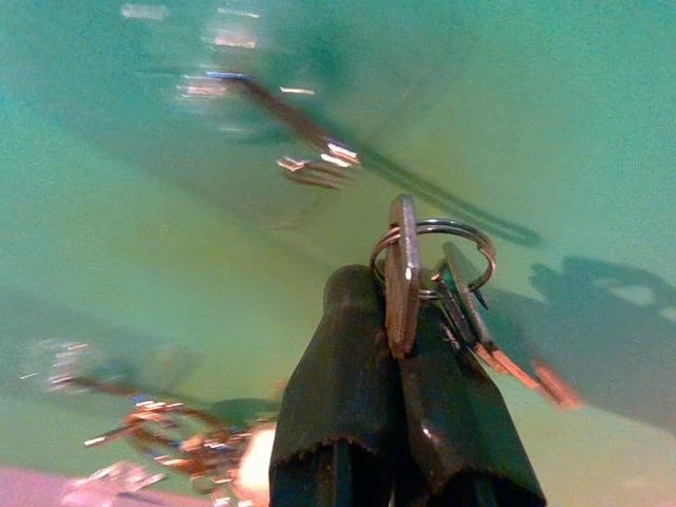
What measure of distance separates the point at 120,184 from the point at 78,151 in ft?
0.034

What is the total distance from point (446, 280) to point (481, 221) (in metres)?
0.021

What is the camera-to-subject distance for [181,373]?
0.454 ft

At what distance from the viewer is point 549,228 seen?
4.42 inches

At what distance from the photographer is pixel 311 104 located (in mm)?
84

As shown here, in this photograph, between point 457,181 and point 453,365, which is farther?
point 457,181

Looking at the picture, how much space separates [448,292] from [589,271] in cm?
5.7

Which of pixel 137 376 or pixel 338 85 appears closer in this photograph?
pixel 338 85

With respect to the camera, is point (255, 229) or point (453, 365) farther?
point (255, 229)

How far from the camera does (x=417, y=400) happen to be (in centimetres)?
6.1

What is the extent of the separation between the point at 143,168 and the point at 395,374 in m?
0.070

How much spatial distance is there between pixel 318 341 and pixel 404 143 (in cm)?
4.8

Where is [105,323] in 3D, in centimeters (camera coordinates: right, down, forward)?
(-7.1, 2.1, 12.7)

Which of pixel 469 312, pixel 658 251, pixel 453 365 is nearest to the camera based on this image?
pixel 453 365

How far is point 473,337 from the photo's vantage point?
0.084m

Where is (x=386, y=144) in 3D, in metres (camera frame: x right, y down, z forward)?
(0.009, -0.024, 0.093)

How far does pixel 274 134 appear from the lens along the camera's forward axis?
0.088m

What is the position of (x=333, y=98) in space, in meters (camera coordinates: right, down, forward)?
(-0.002, -0.030, 0.085)

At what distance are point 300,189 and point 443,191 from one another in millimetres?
34

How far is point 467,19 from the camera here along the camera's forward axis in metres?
0.078

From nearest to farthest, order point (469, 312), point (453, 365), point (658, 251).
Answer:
point (453, 365), point (469, 312), point (658, 251)

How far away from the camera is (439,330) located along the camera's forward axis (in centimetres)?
7.3

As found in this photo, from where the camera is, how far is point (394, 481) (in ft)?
0.196
